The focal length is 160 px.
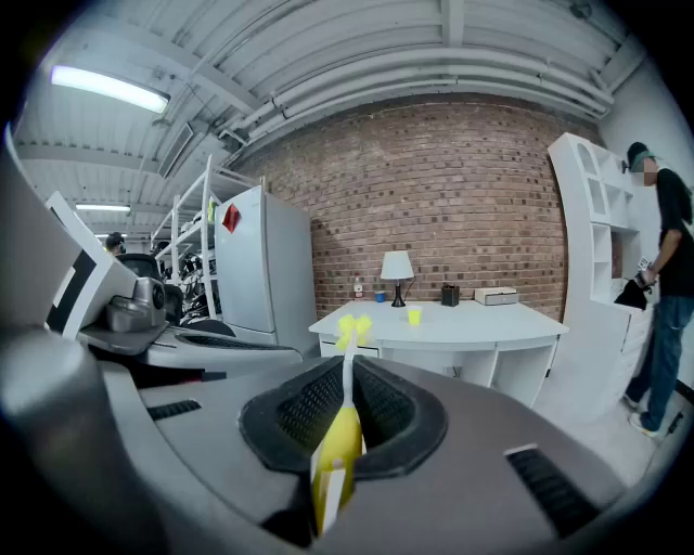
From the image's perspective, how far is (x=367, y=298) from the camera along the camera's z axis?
4.176 ft

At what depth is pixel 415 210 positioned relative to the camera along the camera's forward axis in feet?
3.587

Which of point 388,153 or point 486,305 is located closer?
point 486,305

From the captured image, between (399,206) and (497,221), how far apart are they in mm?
725

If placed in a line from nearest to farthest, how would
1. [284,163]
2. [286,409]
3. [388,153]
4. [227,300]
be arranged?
[286,409] → [227,300] → [388,153] → [284,163]

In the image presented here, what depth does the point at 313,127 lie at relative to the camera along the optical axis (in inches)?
51.35

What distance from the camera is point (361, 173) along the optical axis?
47.15 inches

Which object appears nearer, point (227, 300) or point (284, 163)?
point (227, 300)

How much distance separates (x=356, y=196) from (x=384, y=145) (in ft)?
1.627

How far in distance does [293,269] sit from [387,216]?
783mm

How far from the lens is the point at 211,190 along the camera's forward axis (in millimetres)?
1127

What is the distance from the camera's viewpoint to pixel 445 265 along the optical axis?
1058mm

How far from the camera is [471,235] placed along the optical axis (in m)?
0.976

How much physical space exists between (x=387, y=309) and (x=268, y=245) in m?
0.819

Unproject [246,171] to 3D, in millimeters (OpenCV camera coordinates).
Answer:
(-1286, -1295, 1657)

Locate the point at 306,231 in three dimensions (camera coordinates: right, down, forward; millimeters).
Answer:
(-344, -348, 1262)

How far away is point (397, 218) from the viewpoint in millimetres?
1142

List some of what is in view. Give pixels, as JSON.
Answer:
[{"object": "brush", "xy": [338, 440]}]
